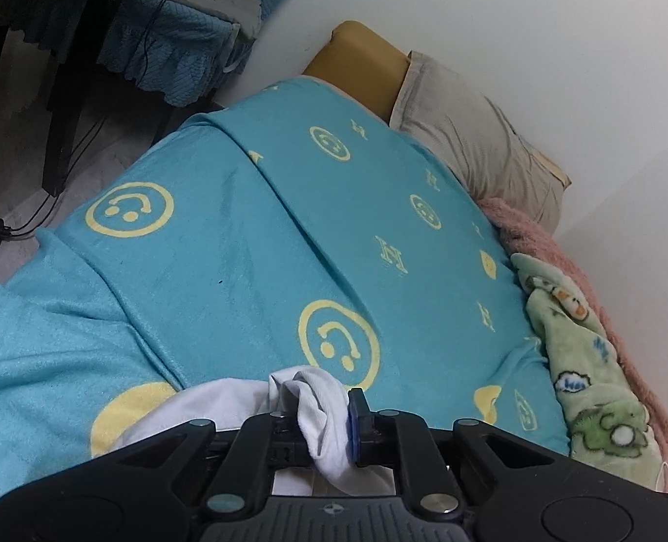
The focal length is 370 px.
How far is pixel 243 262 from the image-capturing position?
0.876ft

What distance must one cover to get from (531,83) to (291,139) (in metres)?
0.942

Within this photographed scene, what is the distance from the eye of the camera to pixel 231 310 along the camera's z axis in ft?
0.755

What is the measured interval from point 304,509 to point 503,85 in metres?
1.233

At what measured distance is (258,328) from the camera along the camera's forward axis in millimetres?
234

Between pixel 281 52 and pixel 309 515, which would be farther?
pixel 281 52

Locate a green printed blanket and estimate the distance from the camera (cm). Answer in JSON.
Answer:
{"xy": [590, 361], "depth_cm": 58.0}

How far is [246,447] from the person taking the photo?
0.080m

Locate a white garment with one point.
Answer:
[316, 419]

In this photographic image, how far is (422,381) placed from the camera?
0.311 meters

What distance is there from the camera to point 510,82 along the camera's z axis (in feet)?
3.113

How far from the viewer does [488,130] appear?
34.84 inches

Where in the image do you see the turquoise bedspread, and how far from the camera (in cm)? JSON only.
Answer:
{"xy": [243, 263], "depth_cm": 26.5}

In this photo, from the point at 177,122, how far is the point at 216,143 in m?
0.630

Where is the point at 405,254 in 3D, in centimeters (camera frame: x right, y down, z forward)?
(8.9, -2.1, 45.2)

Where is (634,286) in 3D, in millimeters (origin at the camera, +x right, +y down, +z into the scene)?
(935, 16, 849)

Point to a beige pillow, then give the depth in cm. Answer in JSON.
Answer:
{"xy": [472, 141], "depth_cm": 88.1}

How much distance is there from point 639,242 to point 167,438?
1352mm

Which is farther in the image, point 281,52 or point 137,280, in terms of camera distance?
point 281,52

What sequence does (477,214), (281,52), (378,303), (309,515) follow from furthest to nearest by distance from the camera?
1. (281,52)
2. (477,214)
3. (378,303)
4. (309,515)

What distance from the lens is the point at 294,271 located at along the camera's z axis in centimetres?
29.9
